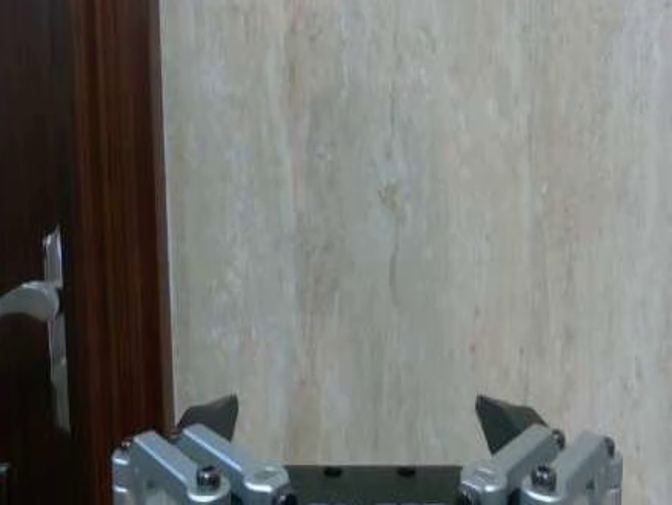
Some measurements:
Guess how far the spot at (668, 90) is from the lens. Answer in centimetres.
33.2cm.

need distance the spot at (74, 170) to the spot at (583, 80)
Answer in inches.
13.3in.

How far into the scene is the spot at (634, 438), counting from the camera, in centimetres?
34.6cm.

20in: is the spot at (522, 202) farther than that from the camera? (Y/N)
N.

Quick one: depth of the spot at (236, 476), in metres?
0.135m.

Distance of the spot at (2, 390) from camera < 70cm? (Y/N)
Y.

